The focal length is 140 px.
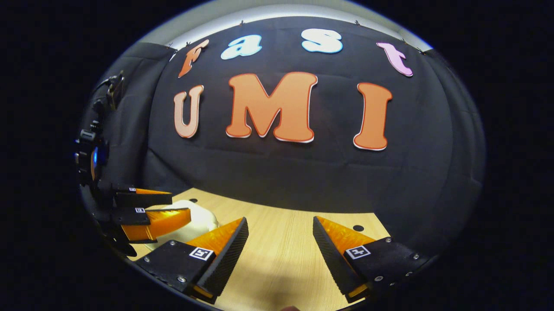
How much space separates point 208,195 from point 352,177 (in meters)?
0.762

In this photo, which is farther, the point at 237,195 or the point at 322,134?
the point at 237,195

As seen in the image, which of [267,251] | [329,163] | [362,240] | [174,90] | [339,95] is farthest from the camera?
[174,90]

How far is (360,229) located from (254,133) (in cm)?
67.0

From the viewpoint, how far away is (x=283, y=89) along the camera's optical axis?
1.506ft

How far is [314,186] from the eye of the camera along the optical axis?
22.48 inches

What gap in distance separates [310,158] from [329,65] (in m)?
0.439

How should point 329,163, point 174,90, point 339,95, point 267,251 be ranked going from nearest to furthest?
point 267,251 → point 339,95 → point 329,163 → point 174,90

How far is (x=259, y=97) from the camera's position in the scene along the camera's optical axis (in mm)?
486

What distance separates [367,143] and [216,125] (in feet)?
2.082

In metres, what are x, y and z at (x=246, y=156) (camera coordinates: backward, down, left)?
(-0.584, -0.014, 0.142)

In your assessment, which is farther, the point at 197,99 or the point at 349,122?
the point at 197,99

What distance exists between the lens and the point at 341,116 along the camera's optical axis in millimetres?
449

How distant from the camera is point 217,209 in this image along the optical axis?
1.979 feet

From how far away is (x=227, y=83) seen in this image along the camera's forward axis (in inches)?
19.57

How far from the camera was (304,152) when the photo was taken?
524mm

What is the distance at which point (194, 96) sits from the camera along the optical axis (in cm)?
54.6

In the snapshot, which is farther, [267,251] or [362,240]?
[267,251]

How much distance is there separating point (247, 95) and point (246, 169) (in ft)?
1.184

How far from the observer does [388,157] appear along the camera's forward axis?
0.448 m

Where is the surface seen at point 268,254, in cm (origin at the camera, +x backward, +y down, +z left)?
(-36.6, 36.2, 3.8)

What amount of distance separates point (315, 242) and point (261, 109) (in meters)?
0.615

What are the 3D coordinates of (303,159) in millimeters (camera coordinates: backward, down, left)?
(-535, -1, -92)
